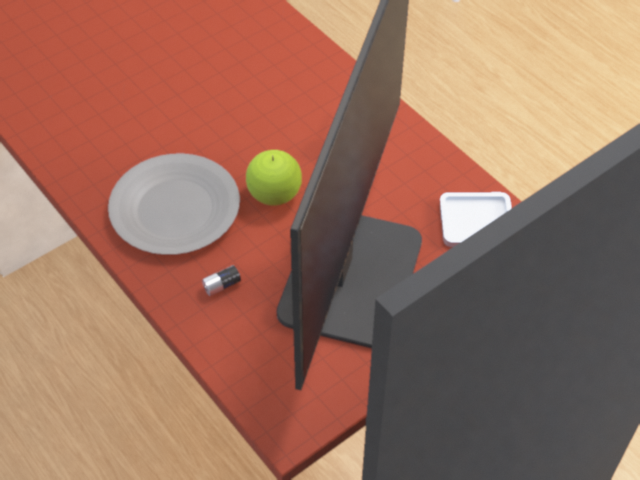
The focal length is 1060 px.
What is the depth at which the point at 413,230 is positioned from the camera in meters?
1.570

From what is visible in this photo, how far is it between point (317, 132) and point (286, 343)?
402mm

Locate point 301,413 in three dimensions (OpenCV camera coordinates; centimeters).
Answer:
(-2.4, 22.9, 139.5)

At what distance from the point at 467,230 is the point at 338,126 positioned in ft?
1.644

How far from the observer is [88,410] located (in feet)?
7.375

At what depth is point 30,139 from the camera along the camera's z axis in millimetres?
1694

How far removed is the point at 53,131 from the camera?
1.705 metres

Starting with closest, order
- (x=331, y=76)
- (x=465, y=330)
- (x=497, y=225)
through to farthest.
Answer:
(x=497, y=225)
(x=465, y=330)
(x=331, y=76)

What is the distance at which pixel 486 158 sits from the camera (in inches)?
105.90

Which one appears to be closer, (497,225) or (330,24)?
(497,225)

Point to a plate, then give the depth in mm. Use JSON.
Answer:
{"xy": [173, 203], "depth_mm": 1609}

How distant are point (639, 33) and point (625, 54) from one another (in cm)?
10.2

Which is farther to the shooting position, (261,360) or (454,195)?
(454,195)

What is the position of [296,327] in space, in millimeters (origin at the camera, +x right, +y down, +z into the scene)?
(-26, 98, 1184)

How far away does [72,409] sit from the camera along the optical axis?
7.379 feet

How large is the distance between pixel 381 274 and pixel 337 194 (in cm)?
32.2

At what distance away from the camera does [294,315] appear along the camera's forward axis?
1166 millimetres

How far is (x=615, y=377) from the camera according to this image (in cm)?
137.5

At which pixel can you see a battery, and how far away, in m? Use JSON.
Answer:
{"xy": [221, 280], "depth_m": 1.497}
